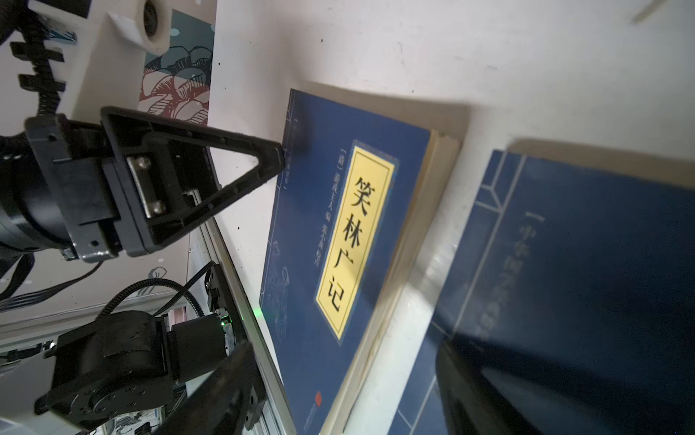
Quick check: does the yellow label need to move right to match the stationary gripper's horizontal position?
No
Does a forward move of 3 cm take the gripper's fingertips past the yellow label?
No
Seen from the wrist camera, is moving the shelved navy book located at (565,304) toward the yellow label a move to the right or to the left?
Left
